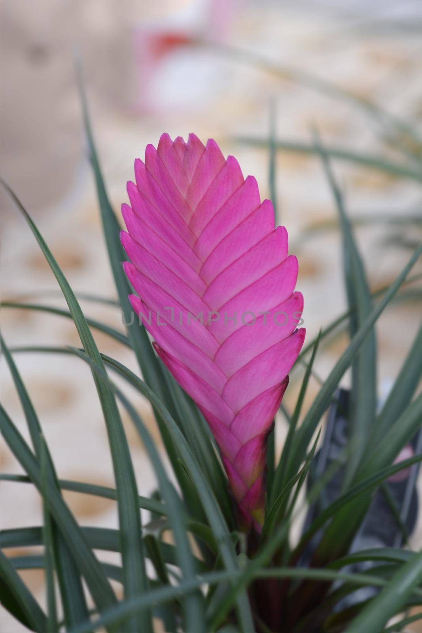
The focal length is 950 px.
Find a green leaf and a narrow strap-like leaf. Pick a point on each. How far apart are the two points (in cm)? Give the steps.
Green leaf: pixel (143, 342), depth ≈ 33.2 cm
Narrow strap-like leaf: pixel (356, 321), depth ≈ 41.3 cm
Gap in the image plane ≈ 8.7 cm
Depth gap = 41.3 - 33.2 = 8.1 cm
Total distance = sqrt(gap in the image plane^2 + depth gap^2) = sqrt(8.7^2 + 8.1^2) = 11.9 cm
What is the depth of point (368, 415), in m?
0.39
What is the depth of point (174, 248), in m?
0.27
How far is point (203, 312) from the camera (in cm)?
27.7
